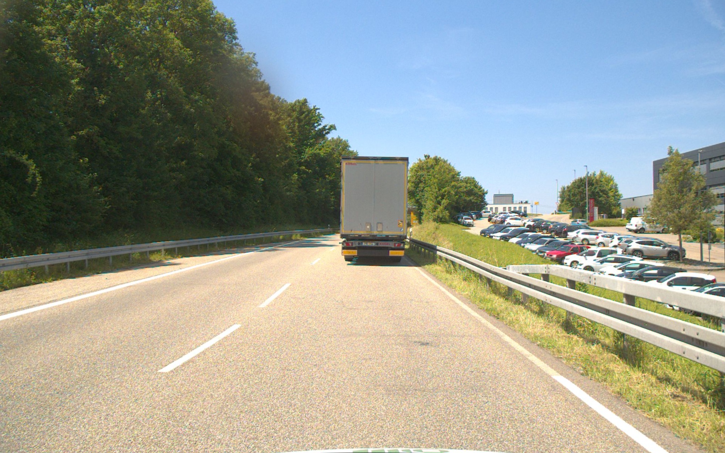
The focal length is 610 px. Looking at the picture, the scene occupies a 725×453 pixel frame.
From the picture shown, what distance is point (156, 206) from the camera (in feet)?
119

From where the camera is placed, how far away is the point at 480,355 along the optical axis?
24.1 ft

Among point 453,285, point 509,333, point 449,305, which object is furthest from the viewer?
point 453,285

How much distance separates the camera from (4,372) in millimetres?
6236

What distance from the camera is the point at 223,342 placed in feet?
25.7

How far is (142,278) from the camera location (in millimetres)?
16932

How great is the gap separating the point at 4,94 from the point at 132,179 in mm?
9347

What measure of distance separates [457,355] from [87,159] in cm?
2779

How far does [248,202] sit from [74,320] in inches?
1672

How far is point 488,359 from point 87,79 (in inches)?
1114

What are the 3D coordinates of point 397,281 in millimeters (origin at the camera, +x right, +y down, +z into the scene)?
(818, 1559, 17134)

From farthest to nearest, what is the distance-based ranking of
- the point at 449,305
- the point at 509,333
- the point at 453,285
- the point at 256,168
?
the point at 256,168 > the point at 453,285 > the point at 449,305 > the point at 509,333

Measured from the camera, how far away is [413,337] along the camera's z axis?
27.8 ft

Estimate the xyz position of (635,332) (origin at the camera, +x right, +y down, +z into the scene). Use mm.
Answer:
(2855, 1120, 6514)

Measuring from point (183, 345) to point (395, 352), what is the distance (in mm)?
2653

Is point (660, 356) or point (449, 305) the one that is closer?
point (660, 356)

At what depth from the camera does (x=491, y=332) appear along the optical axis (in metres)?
9.01

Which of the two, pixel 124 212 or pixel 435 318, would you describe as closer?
pixel 435 318

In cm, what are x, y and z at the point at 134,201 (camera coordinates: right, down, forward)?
(-1253, -111, 3259)

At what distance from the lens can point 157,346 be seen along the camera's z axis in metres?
7.57

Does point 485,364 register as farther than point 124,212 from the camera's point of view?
No

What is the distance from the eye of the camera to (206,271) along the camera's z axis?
19.4 metres

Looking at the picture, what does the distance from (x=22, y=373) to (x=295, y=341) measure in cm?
312
